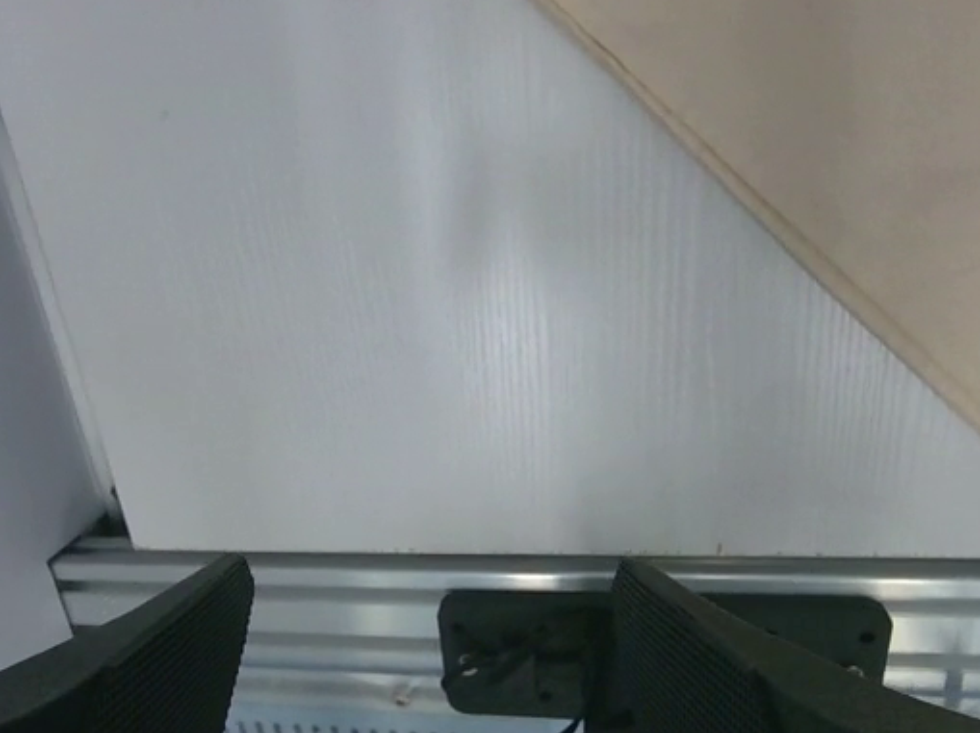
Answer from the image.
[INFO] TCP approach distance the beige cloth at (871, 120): 17 centimetres
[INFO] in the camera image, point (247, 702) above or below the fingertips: below
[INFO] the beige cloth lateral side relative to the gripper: right
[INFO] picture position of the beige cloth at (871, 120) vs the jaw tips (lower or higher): higher
